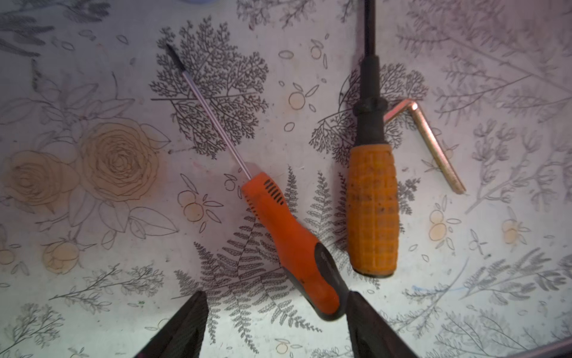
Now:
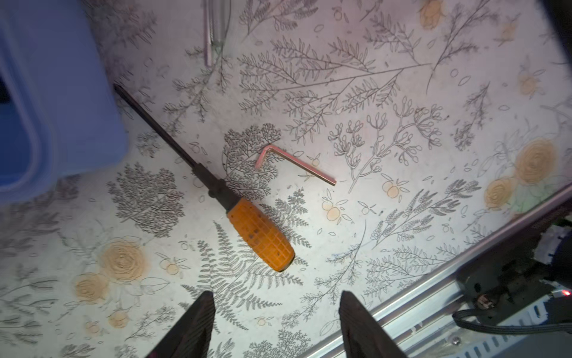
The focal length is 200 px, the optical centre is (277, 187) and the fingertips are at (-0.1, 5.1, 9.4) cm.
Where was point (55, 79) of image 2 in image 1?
out of view
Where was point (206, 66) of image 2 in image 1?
out of view
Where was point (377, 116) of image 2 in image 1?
[532, 134]
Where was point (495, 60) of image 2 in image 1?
out of view
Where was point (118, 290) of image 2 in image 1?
[87, 207]
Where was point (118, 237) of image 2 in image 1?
[134, 119]
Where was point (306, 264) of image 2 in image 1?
[376, 286]
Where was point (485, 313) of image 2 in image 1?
out of view
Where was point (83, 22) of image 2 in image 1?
out of view
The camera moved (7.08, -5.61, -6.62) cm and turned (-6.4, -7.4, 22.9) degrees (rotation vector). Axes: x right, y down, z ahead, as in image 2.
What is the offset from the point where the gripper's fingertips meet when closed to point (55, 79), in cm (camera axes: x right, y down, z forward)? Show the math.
Same point in image 1: out of view, so can't triangulate
Estimated depth ≈ 10.4 cm
Right of the camera ≈ -11.6 cm
Down from the camera ≈ -5.3 cm
Offset = (right, down, depth) − fingertips = (-11.6, -5.3, 10.4) − (-0.1, 5.1, 9.4) = (-11.5, -10.4, 1.0) cm
If I closed now, would that point be between the fingertips? no
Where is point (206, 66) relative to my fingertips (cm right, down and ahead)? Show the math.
Same point in image 1: out of view, so can't triangulate
Estimated depth ≈ 15.3 cm
Right of the camera ≈ -5.5 cm
Down from the camera ≈ -8.6 cm
Offset = (right, down, depth) − fingertips = (-5.5, -8.6, 15.3) − (-0.1, 5.1, 9.4) = (-5.4, -13.7, 5.9) cm
If I closed now, would that point be between the fingertips? no
